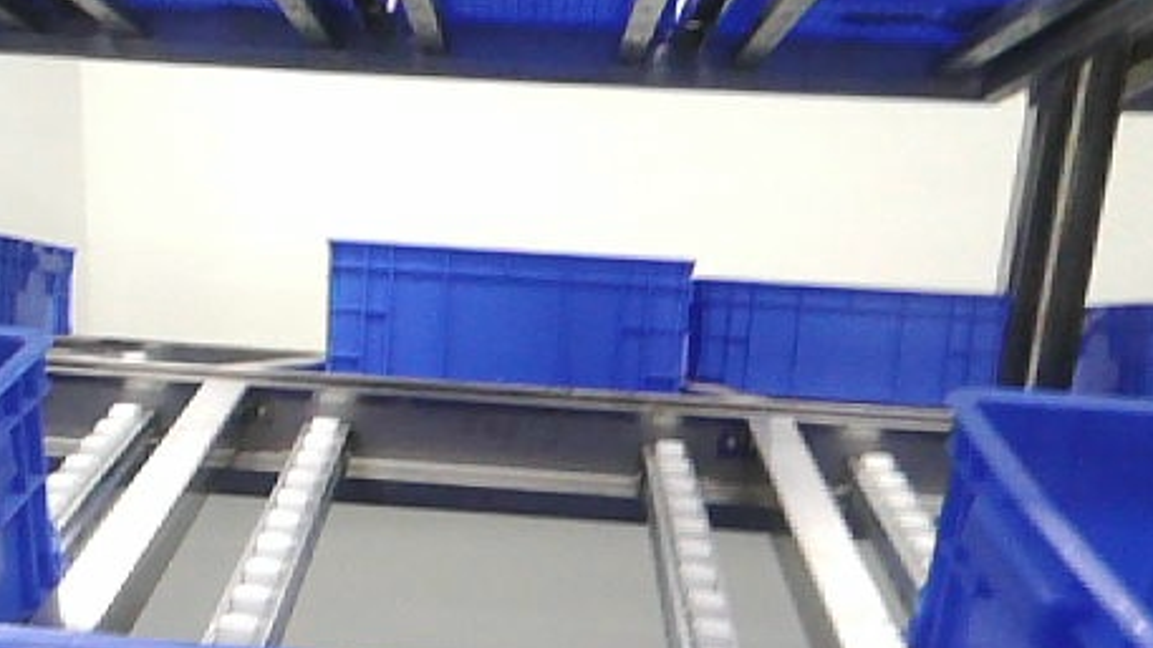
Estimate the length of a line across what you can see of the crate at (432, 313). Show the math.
Real span: about 37.5 cm
Edges: (330, 307), (685, 327)
Span in the image = sqrt((685 - 330)^2 + (327 - 307)^2) = 356 px
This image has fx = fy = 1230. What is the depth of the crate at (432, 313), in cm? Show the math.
Distance from the camera = focal length * real span / span in the image = 1230 * 37.5 / 356 = 129.6 cm
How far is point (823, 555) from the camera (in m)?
0.803
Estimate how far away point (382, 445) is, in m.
1.035
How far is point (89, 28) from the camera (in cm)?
174.3
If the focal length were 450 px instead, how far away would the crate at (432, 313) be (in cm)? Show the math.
Distance from the camera = focal length * real span / span in the image = 450 * 37.5 / 356 = 47.4 cm
